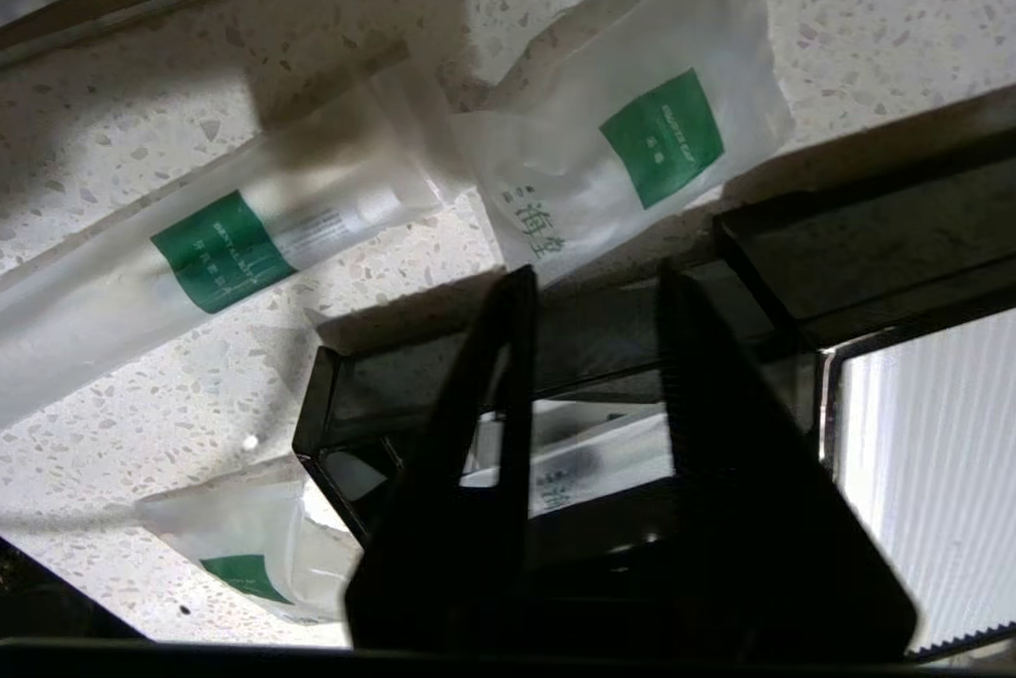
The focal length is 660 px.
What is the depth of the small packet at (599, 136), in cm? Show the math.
Real span ≈ 8.3 cm
Edge pixels: (485, 203), (767, 40)
Span in pixels = √((767 - 485)² + (203 - 40)²) = 326 px
Distance = focal length · real span / span in pixels = 660 · 8.3 / 326 = 16.8 cm
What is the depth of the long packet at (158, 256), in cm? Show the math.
Real span ≈ 3.3 cm
Edge pixels: (135, 213), (195, 325)
Span in pixels = √((195 - 135)² + (325 - 213)²) = 127 px
Distance = focal length · real span / span in pixels = 660 · 3.3 / 127 = 17.1 cm
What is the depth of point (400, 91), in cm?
16.3
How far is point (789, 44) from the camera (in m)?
0.178
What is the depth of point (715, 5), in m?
0.159
